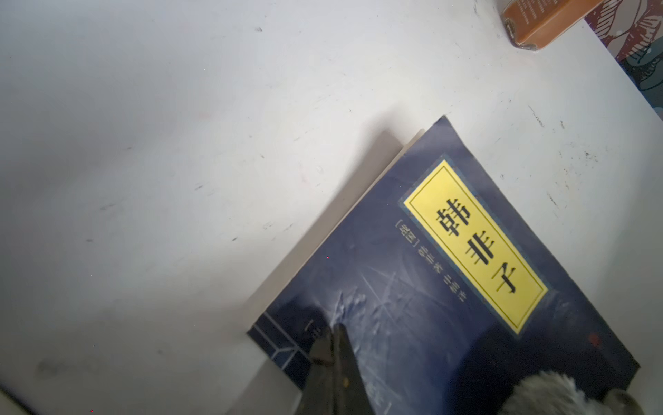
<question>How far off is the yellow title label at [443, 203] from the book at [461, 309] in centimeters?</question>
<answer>5.0 centimeters</answer>
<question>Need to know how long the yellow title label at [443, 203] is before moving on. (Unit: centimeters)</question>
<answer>9.2 centimeters</answer>
